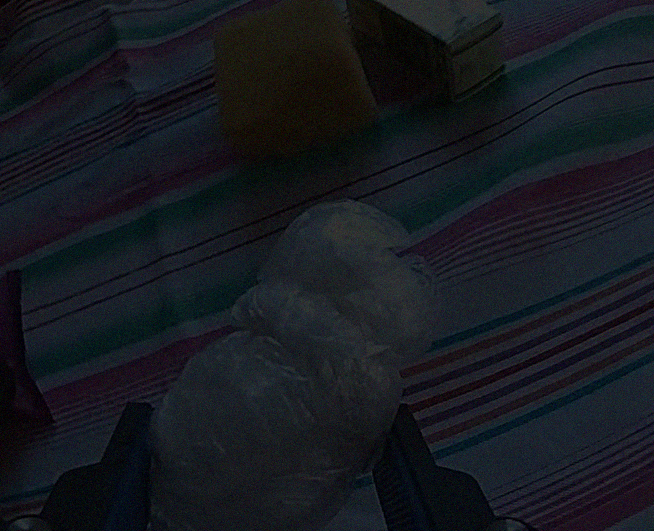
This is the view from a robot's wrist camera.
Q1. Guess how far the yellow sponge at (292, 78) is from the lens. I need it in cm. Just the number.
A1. 21.6

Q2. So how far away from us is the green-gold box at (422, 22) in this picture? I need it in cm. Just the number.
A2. 21.9

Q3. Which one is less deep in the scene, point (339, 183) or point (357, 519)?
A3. point (357, 519)

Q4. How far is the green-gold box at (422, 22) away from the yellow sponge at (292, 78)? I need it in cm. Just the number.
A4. 5.7

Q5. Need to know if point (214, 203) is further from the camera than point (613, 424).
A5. yes

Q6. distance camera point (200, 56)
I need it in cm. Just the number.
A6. 28.5

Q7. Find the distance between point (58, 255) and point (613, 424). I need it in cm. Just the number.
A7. 22.3

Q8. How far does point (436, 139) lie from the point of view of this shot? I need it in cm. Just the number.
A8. 22.7

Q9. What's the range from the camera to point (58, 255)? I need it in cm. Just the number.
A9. 24.0

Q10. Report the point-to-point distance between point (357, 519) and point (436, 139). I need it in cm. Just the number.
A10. 14.3

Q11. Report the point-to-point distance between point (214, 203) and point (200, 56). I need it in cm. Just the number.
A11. 9.7

